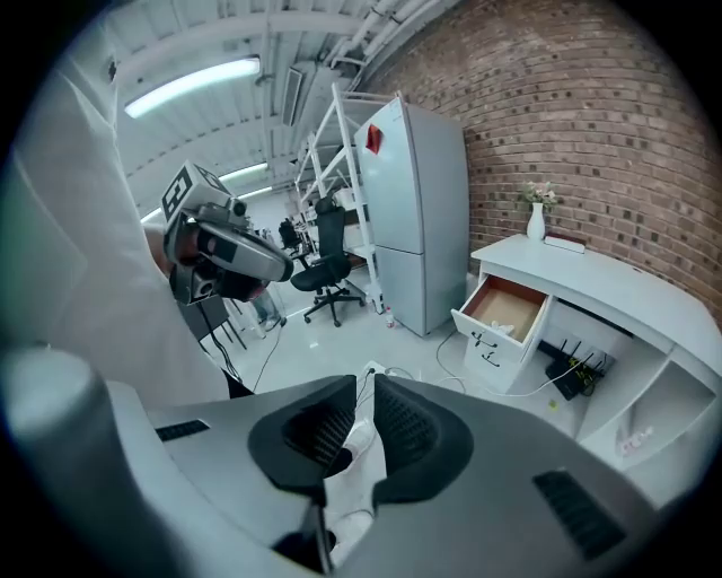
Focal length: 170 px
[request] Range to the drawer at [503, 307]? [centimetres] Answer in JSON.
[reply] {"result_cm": 68.2}
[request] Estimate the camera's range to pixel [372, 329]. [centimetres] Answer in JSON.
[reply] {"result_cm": 155.1}
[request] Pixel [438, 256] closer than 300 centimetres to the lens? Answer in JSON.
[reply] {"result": true}
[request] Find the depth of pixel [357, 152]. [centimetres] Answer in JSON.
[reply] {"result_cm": 110.2}
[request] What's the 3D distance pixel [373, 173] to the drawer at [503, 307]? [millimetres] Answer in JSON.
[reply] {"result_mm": 1117}
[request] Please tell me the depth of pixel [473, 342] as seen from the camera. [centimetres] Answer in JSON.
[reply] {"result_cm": 90.0}
